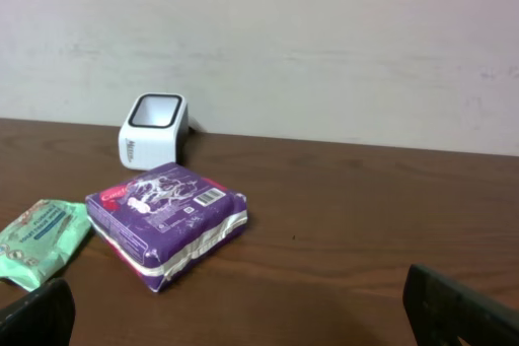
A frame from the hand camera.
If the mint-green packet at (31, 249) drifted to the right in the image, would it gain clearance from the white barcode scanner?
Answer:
no
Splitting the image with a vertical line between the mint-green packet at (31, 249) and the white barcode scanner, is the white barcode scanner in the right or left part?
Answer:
right
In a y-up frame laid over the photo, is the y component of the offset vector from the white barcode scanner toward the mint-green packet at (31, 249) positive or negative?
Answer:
negative
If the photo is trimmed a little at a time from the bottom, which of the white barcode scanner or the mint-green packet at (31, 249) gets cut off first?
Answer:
the mint-green packet
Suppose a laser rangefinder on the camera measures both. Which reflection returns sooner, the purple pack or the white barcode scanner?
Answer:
the purple pack
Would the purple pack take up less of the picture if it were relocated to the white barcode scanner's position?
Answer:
yes
